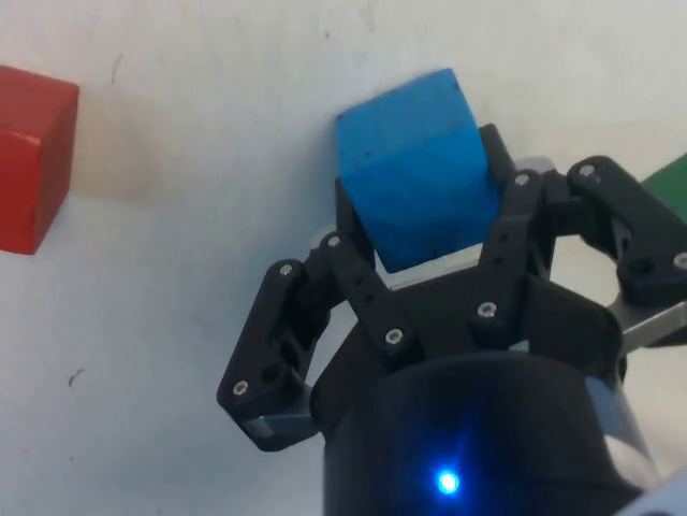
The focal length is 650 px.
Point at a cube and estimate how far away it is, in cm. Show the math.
Position in the image: (37, 102)
Opposite edges: (39, 75), (39, 245)
Span in pixels = 245 - 75 = 170 px
True span: about 6.4 cm
Distance = focal length * true span / span in pixels = 650 * 6.4 / 170 = 24.5 cm
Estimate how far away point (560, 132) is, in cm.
27.9
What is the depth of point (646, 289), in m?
0.146
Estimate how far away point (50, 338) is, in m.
0.330
